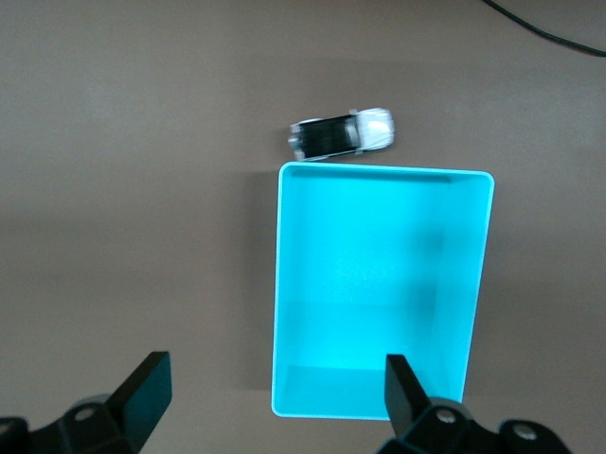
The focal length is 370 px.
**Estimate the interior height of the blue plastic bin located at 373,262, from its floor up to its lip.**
91 millimetres

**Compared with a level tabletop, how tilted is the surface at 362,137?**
2 deg

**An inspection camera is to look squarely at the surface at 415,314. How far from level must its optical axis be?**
89 deg

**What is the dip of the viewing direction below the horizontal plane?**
81 deg

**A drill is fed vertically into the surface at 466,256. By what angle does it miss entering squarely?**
86 deg

